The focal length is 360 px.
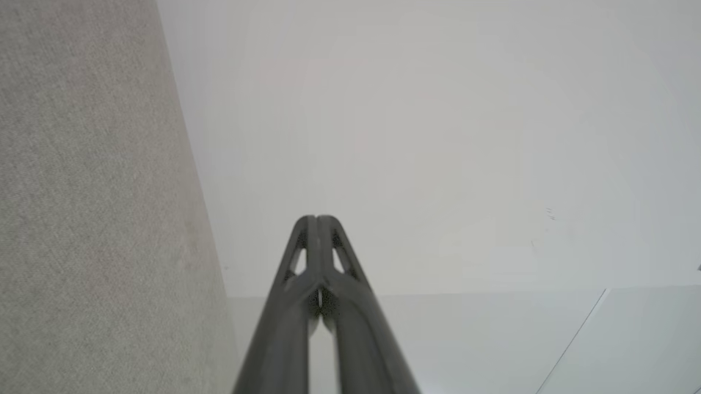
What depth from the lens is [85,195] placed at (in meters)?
0.20

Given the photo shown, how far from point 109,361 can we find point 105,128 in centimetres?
15.2

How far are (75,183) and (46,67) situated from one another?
0.06 metres

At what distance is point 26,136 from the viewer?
0.16 meters

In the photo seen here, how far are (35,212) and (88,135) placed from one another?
60mm

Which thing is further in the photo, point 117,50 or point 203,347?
point 203,347

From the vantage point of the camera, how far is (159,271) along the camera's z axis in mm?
298

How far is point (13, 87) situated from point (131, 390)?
8.50 inches

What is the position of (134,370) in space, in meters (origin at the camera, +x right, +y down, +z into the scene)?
(-0.156, 0.127, 0.256)

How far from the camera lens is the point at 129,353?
249 millimetres

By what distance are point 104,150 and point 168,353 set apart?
19.5cm

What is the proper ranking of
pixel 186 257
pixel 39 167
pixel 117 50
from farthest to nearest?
pixel 186 257 → pixel 117 50 → pixel 39 167

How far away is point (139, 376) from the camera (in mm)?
263

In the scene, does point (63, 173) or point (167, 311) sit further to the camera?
point (167, 311)

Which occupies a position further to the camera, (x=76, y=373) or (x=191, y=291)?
(x=191, y=291)

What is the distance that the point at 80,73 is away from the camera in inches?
7.65

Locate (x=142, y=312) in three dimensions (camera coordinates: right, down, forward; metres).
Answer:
(-0.157, 0.087, 0.265)

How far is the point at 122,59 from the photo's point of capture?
0.794ft

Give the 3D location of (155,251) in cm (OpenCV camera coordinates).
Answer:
(-16.1, 4.5, 29.0)

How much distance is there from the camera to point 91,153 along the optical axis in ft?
0.67

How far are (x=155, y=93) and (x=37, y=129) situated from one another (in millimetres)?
145

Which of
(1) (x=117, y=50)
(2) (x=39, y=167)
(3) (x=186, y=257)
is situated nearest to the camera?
(2) (x=39, y=167)

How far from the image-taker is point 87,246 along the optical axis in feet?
0.66
